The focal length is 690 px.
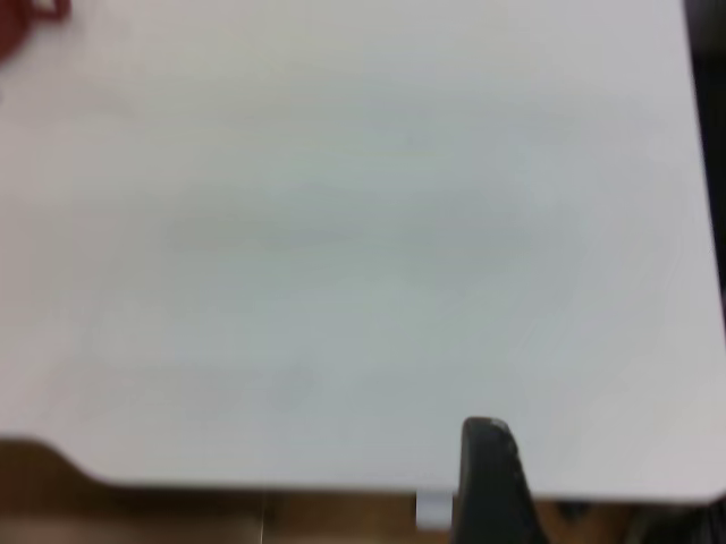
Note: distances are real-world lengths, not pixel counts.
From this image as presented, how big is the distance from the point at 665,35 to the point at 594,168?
132 mm

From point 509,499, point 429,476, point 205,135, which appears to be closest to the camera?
point 509,499

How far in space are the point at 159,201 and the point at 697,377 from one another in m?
0.384

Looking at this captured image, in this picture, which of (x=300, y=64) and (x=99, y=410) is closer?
(x=99, y=410)

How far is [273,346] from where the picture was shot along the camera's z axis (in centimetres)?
46.0

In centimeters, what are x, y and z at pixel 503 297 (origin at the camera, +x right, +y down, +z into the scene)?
(10.0, 1.3, 47.2)

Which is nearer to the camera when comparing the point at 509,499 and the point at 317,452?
the point at 509,499

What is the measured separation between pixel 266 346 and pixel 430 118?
210 mm

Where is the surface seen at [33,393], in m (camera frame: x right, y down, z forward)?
(-0.208, 0.075, 0.449)

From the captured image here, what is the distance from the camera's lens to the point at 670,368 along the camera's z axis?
456mm

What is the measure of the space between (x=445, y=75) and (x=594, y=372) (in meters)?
0.246

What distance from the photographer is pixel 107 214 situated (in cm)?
49.1

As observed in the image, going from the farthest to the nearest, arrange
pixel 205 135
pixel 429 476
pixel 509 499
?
1. pixel 205 135
2. pixel 429 476
3. pixel 509 499

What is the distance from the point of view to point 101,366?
17.93 inches

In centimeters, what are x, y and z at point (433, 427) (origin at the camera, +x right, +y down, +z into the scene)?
(4.9, 9.6, 44.2)

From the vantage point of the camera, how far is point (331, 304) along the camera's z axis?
0.470 meters

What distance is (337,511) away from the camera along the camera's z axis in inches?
23.95

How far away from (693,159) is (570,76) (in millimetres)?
109

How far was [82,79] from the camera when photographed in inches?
20.70

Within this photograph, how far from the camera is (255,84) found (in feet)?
1.724

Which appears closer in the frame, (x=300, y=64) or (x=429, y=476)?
(x=429, y=476)

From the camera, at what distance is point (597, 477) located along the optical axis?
432 millimetres

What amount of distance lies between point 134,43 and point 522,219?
32.3cm
